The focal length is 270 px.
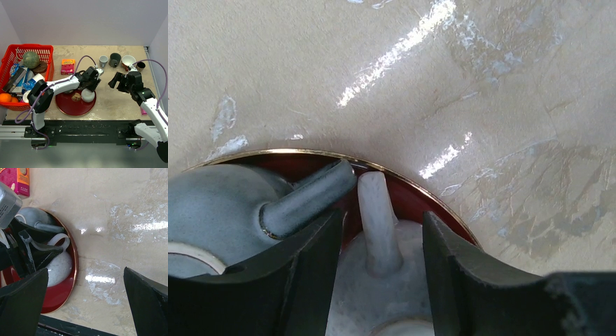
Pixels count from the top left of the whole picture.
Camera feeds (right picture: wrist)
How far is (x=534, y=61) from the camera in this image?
19.4 cm

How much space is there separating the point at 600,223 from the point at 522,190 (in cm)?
7.9

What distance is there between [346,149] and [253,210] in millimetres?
86

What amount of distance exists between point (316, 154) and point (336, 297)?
0.271ft

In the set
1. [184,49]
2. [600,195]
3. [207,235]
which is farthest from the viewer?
[600,195]

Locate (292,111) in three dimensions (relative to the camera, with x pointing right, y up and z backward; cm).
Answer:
(-7.2, 4.1, -18.8)

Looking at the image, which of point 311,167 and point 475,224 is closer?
point 311,167

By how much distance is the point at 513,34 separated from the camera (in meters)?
0.189

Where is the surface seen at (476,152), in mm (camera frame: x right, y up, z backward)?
(60, 13, -205)

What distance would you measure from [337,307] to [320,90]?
135 mm

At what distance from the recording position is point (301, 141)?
193 mm

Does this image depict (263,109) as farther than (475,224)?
No

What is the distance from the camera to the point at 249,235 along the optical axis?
11.9 cm

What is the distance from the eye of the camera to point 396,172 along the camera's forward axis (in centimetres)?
20.3

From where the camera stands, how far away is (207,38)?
174 mm

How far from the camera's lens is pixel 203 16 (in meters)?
0.172

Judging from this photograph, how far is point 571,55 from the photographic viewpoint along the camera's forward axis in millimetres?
195
